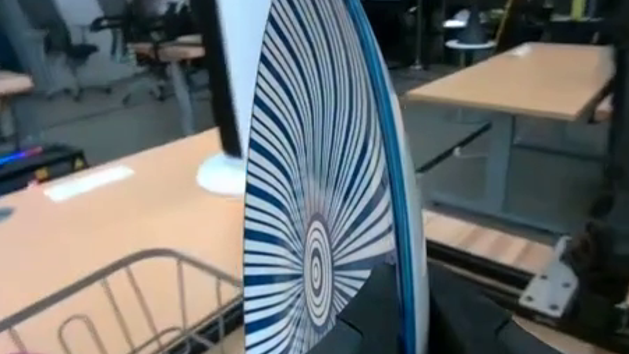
Distance from camera: which is greater, the blue-striped plate at <318, 218> or the surface at <17, 120>?
=> The surface at <17, 120>
Quick check: how far is the surface at <387, 98> from the surface at <237, 344>? Measure in meters.
=> Around 0.52 m
How far is the surface at <421, 20> to the blue-striped plate at <318, 218>? Measure in meters.
=> Around 5.06 m
Tell me how far into the scene the surface at <564, 41> sits, measured from the camera. Measure in meters.
=> Around 3.55 m
What is the true 3D distance from the surface at <17, 120> to the surface at <564, 41>? Measure in meters.
=> Around 3.76 m
How far into the scene is the surface at <572, 81>, counting from the camera? Measure in meters.
=> Around 2.12 m
